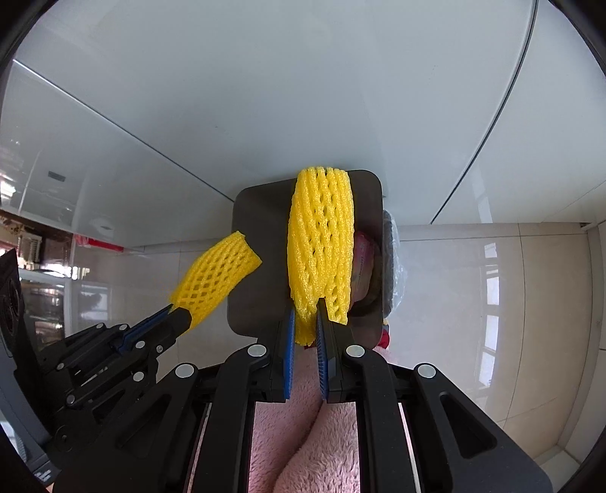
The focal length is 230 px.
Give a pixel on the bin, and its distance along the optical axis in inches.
[257, 242], 13 inches

